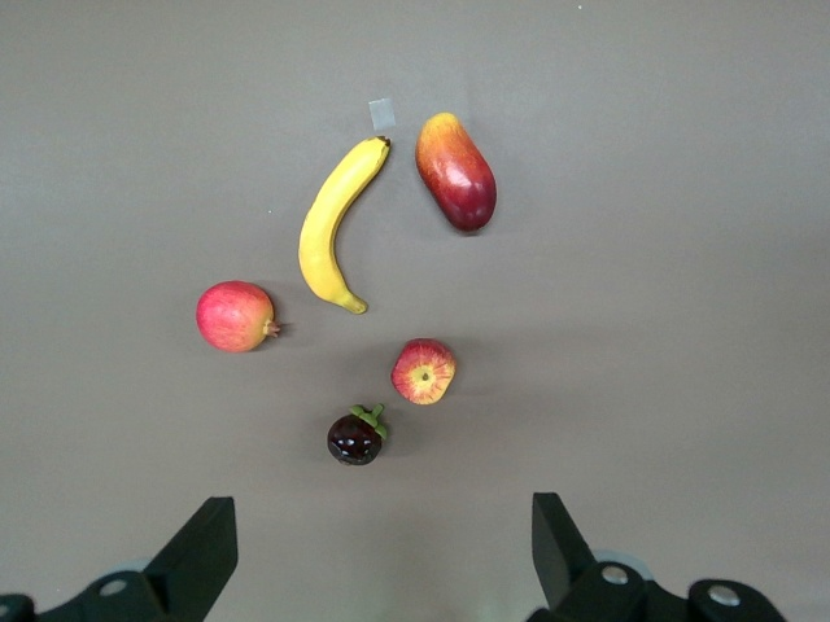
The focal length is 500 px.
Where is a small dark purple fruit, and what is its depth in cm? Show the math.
Location: (355, 434)
Opposite edges: (355, 406), (358, 464)
Apparent size = sqrt((358 - 355)^2 + (464 - 406)^2) = 58 px
Actual size ≈ 6.5 cm
Distance = focal length * actual size / apparent size = 500 * 6.5 / 58 = 56.0 cm
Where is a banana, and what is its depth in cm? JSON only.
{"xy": [365, 161], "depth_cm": 51.4}
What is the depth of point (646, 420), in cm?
59.4
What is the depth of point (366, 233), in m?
0.562
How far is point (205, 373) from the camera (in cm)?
59.9
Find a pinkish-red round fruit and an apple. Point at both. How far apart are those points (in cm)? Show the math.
Pinkish-red round fruit: pixel (235, 311), depth ≈ 51.7 cm
Apple: pixel (424, 366), depth ≈ 52.6 cm
Gap across the image ≈ 20.3 cm
Depth gap = 52.6 - 51.7 = 0.9 cm
Distance = sqrt(gap across the image^2 + depth gap^2) = sqrt(20.3^2 + 0.9^2) = 20.3 cm
